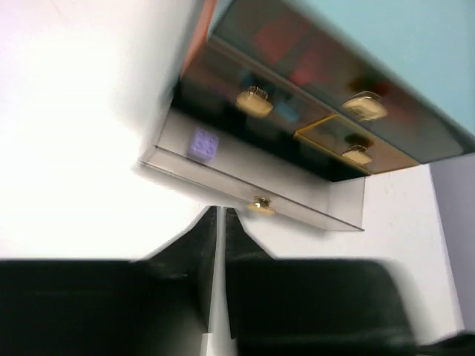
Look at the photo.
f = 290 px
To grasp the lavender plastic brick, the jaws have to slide left.
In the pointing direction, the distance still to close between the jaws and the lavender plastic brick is eight inches.
